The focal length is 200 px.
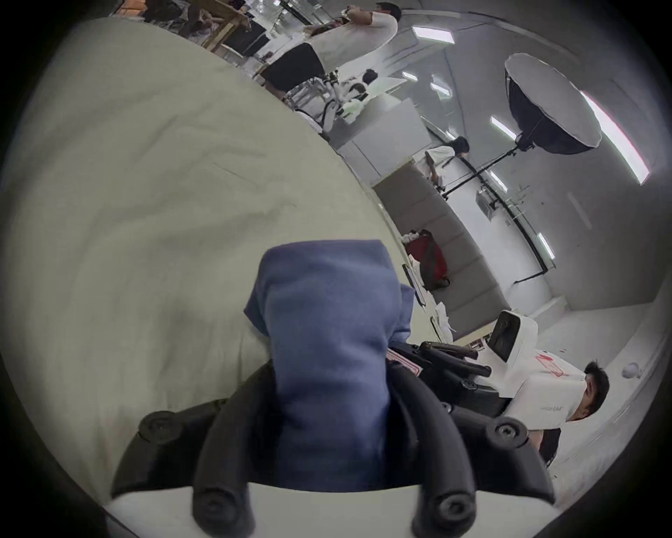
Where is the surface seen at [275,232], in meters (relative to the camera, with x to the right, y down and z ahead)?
(-0.058, -0.035, 0.181)

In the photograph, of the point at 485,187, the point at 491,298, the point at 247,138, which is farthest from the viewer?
the point at 485,187

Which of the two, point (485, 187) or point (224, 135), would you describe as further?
point (485, 187)

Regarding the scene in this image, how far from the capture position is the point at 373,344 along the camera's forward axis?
0.243 ft

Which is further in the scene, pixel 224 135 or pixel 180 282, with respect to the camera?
pixel 224 135

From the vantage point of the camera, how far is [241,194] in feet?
0.543

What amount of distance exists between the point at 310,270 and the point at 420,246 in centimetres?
97.4

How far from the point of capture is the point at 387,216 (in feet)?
3.509

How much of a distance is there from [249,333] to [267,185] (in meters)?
0.174

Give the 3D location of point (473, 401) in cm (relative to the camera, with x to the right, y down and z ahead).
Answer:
(9.8, 9.5, 9.9)

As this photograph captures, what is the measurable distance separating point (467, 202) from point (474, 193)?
50.4 centimetres

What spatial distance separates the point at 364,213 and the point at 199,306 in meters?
0.556

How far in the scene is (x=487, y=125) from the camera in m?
4.100

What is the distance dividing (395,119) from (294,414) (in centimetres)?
356.3

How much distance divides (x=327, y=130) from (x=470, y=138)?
691.4cm

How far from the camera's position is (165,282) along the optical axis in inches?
3.14

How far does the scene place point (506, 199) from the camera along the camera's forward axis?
190.41 inches

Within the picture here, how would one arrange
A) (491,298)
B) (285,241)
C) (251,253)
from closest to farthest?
(251,253) → (285,241) → (491,298)

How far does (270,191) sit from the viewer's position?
8.34 inches

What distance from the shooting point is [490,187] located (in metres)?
5.231

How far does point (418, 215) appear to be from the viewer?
1.088m

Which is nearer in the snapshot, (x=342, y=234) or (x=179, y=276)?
(x=179, y=276)

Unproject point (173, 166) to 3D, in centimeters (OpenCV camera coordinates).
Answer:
(-12.8, -8.1, 10.8)
